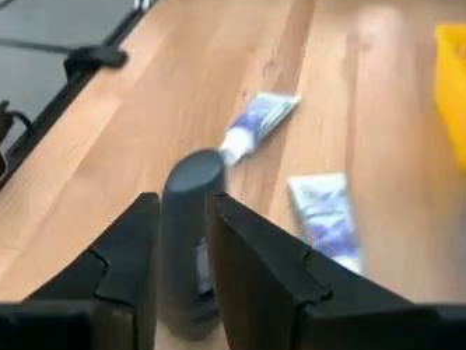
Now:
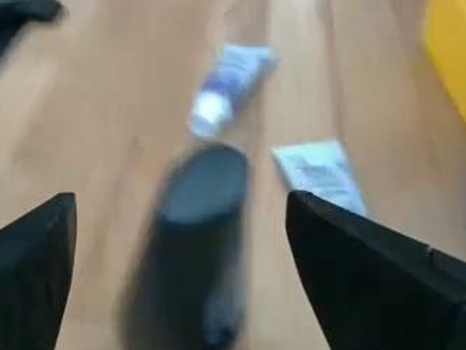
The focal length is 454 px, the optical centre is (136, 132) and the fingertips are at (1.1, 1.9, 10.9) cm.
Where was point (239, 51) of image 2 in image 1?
[270, 97]
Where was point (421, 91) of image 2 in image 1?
[427, 138]
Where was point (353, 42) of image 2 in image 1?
[372, 93]
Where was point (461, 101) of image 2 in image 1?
[458, 148]
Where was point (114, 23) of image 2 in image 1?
[167, 69]
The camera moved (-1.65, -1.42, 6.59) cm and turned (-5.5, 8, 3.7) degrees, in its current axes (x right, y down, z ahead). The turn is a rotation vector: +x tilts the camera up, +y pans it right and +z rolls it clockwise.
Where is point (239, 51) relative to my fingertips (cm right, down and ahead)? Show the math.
Same point in image 1: (270, 97)
Lens distortion: small
Without the rotation = (270, 97) rotated by (5.5, -8, -3.7) degrees = (201, 48)
Parallax in x = 201 − 239 = -38 px
Pixels from centre = 201 − 136 = 65 px
Depth = (focal length × move right − pixels from centre × move ahead) / parallax = (454 × (-1.65) − 65 × 6.59) / (-38) = (-749.1 − 428.35) / (-38) = -1177.45 / (-38) = 31.0 cm
Right of the camera = (x − centre x) × depth / focal length = (239 − 136) × 31.0 / 454 = 7.0 cm
Down from the camera = (y − centre y) × depth / focal length = (51 − 132) × 31.0 / 454 = -5.5 cm
From the fingertips = (right, down, depth) − fingertips = (7.0, -5.5, 31.0) − (1.1, 1.9, 10.9) = (5.9, -7.4, 20.1) cm
Between the fingers? no
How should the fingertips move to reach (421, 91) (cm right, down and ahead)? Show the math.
Same point in image 1: (427, 138)
Lens distortion: small
Without the rotation = (427, 138) rotated by (5.5, -8, -3.7) degrees = (344, 80)
Parallax in x = 344 − 421 = -77 px
Pixels from centre = 344 − 136 = 208 px
Depth = (focal length × move right − pixels from centre × move ahead) / parallax = (454 × (-1.65) − 208 × 6.59) / (-77) = (-749.1 − 1370.72) / (-77) = -2119.82 / (-77) = 27.5 cm
Right of the camera ≈ 17.5 cm
Down from the camera ≈ -2.5 cm
From the fingertips = (right, down, depth) − fingertips = (17.5, -2.5, 27.5) − (1.1, 1.9, 10.9) = (16.4, -4.4, 16.6) cm
Between the fingers? no
